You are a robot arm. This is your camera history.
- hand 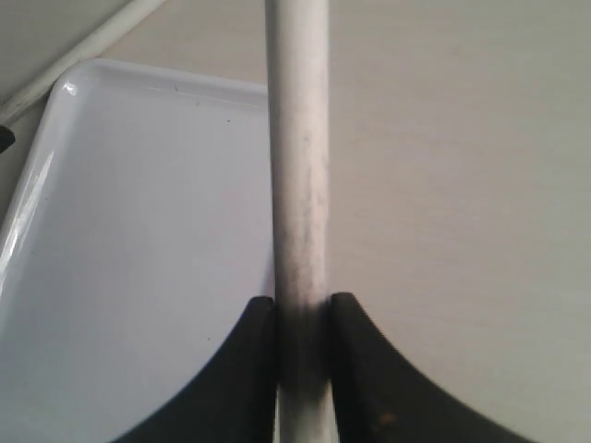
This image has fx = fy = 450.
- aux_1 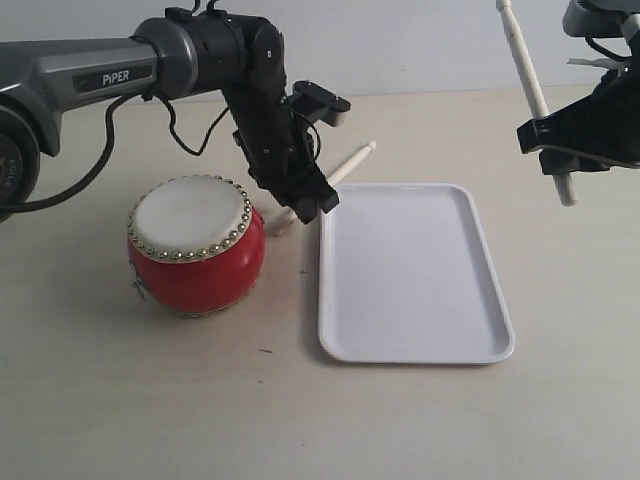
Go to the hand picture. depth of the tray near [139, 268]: 295 mm
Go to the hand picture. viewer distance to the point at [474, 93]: 308 mm
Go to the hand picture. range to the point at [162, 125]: 322 mm
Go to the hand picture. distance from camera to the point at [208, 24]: 343 mm
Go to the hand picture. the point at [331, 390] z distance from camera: 110 mm
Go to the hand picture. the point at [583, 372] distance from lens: 258 mm
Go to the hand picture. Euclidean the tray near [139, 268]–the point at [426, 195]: 190 mm
